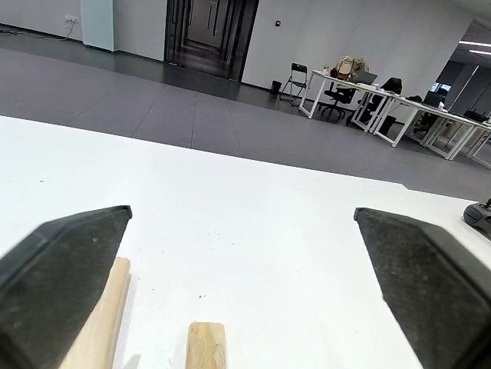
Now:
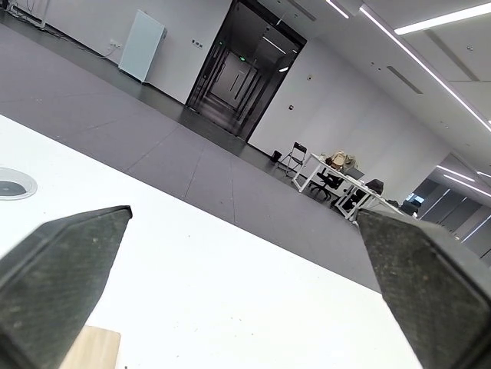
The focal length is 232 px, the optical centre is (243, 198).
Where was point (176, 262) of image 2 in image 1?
[138, 195]
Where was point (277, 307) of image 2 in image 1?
[267, 215]
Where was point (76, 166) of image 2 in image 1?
[13, 129]
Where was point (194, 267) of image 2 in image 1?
[161, 196]
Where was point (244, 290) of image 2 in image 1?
[225, 207]
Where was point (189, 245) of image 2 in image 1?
[154, 177]
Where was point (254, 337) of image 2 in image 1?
[238, 246]
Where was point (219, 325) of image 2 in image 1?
[193, 242]
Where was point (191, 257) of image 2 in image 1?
[157, 188]
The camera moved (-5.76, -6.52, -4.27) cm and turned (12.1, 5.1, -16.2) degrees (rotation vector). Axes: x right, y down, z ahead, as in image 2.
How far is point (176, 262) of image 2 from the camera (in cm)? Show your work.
In image 1: (138, 195)
Lens distortion: small
Corrected for the turn = (138, 195) rotated by (-12.1, -5.1, 16.2) degrees = (110, 211)
Disparity in x = 110 - 176 = -66 px
Pixels from centre = 110 - 243 = -133 px
Depth = (focal length * move right - pixels from centre * move ahead) / disparity = (232 * (-5.76) - (-133) * (-4.27)) / (-66) = (-1336.32 - 567.91) / (-66) = -1904.23 / (-66) = 28.9 cm
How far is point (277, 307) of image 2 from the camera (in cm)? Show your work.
In image 1: (267, 215)
Lens distortion: small
Corrected for the turn = (267, 215) rotated by (-12.1, -5.1, 16.2) degrees = (234, 268)
Disparity in x = 234 - 277 = -43 px
Pixels from centre = 234 - 243 = -9 px
Depth = (focal length * move right - pixels from centre * move ahead) / disparity = (232 * (-5.76) - (-9) * (-4.27)) / (-43) = (-1336.32 - 38.43) / (-43) = -1374.75 / (-43) = 32.0 cm
